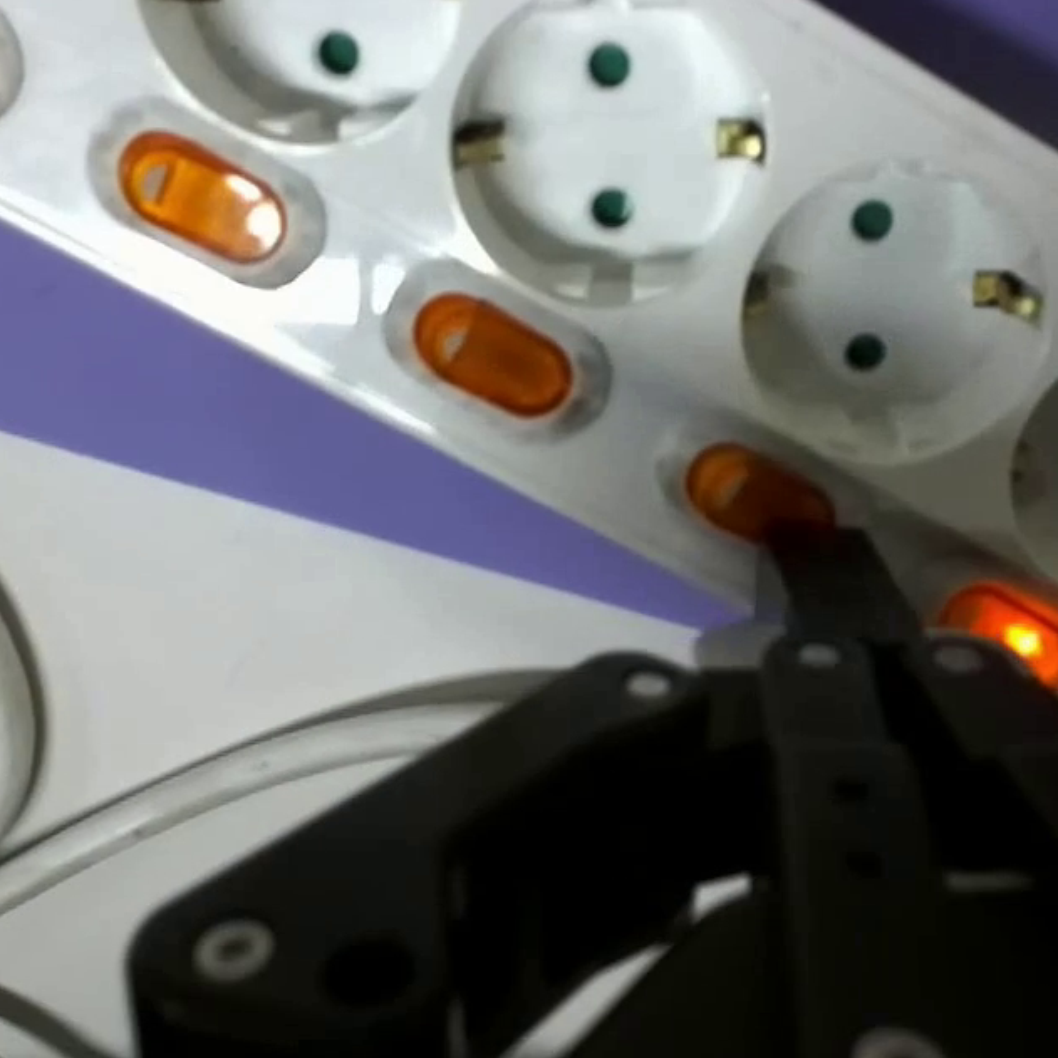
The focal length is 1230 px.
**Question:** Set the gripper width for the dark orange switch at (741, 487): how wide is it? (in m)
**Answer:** 0.017

